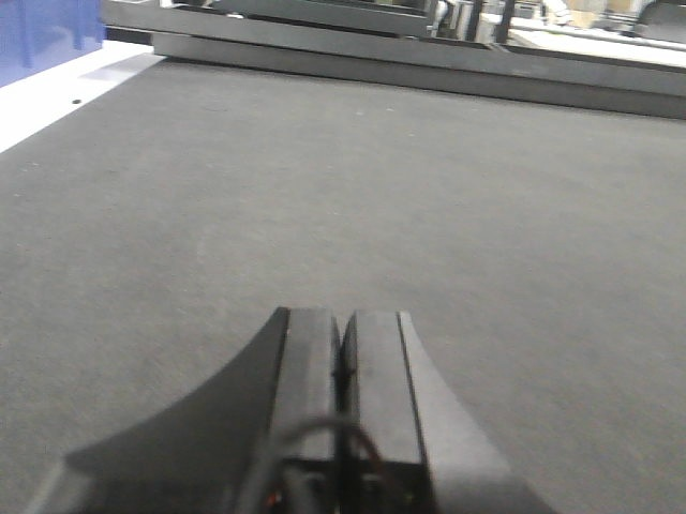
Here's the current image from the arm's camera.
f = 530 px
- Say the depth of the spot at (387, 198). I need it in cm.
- About 54 cm.
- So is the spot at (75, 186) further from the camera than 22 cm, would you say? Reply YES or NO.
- YES
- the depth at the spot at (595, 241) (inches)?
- I'd estimate 20 in.
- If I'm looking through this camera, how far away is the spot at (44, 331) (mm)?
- 304 mm from the camera.
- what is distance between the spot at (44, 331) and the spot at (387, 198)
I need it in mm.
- I get 333 mm.
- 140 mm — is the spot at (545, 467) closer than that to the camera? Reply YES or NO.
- NO
